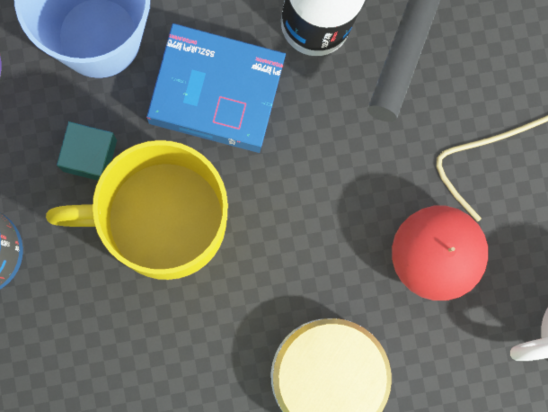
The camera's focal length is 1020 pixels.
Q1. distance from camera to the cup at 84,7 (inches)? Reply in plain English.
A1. Measured from the camera, the cup at 84,7 is 30.6 in away.

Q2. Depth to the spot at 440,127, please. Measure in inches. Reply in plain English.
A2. From where the picture was taken, the spot at 440,127 is about 31.0 in away.

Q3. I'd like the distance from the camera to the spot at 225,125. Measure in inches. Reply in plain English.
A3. The camera sees the spot at 225,125 at a depth of 29.5 in.

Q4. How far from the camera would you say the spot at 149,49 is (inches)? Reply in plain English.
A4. The z-distance from the camera to the spot at 149,49 is 30.8 in.

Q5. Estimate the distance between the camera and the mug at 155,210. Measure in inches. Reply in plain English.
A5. From the viewpoint of this photo, the mug at 155,210 is 30.1 in away.

